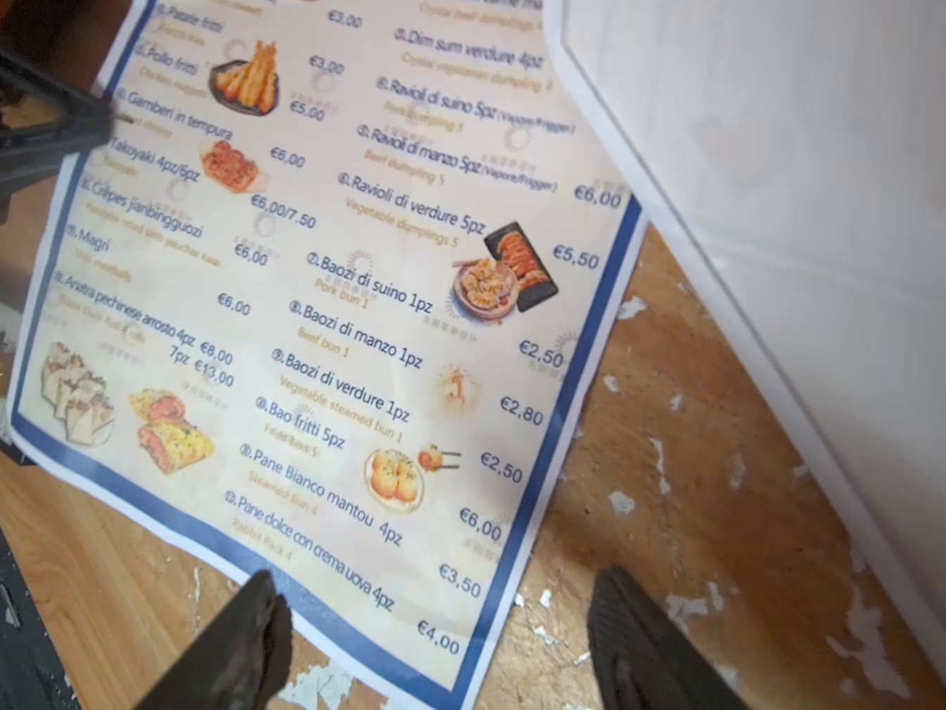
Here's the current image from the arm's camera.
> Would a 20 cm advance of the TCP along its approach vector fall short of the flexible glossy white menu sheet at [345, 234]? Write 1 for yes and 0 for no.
0
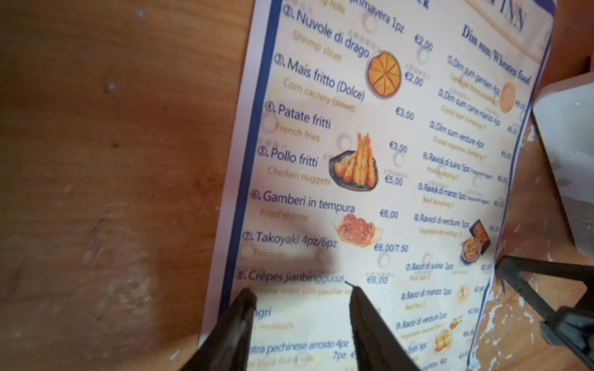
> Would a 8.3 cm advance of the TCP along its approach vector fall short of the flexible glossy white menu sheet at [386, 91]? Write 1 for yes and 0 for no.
0
